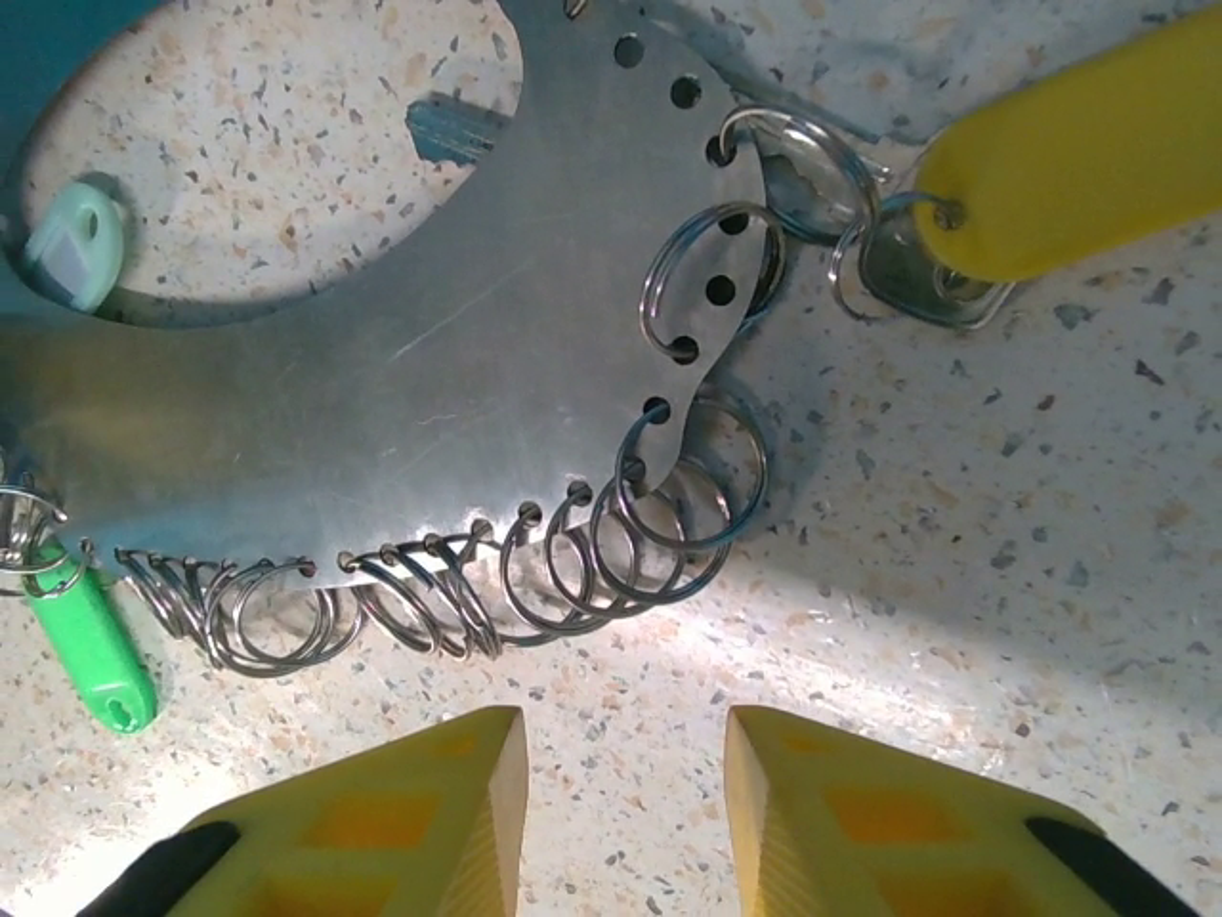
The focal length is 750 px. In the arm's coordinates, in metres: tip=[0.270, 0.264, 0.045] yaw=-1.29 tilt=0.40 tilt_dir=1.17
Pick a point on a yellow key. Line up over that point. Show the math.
Yellow key: at (1070, 144)
Going straight down, the gripper lands at: (688, 632)
Error right in the image: about 0.048 m
Error up in the image: about 0.072 m
Image right, in the arm's axes = (cos(yaw), sin(yaw)) = (cos(-1.29), sin(-1.29)) = (0.277, -0.961)
Image up, in the arm's axes = (-sin(yaw), cos(yaw)) = (0.961, 0.277)
Move = error right * image right + error up * image up = 0.048 * (0.277, -0.961) + 0.072 * (0.961, 0.277) = (0.082, -0.026) m
Goal = tip + move = (0.270, 0.264) + (0.082, -0.026) = (0.352, 0.238) m
Distance to move = sqrt(0.082^2 + (-0.026)^2) = 0.086 m
Lined up already (within 0.02 m)? 0.086 >= 0.02, so no
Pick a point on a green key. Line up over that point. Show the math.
Green key: at (92, 650)
Going straight down, the gripper lands at: (688, 632)
Error right in the image: about -0.138 m
Error up in the image: about -0.021 m
Image right, in the arm's axes = (cos(yaw), sin(yaw)) = (cos(-1.29), sin(-1.29)) = (0.277, -0.961)
Image up, in the arm's axes = (-sin(yaw), cos(yaw)) = (0.961, 0.277)
Move = error right * image right + error up * image up = -0.138 * (0.277, -0.961) + (-0.021) * (0.961, 0.277) = (-0.058, 0.127) m
Goal = tip + move = (0.270, 0.264) + (-0.058, 0.127) = (0.212, 0.391) m
Distance to move = sqrt((-0.058)^2 + 0.127^2) = 0.140 m
Lined up already (within 0.02 m)? 0.140 >= 0.02, so no
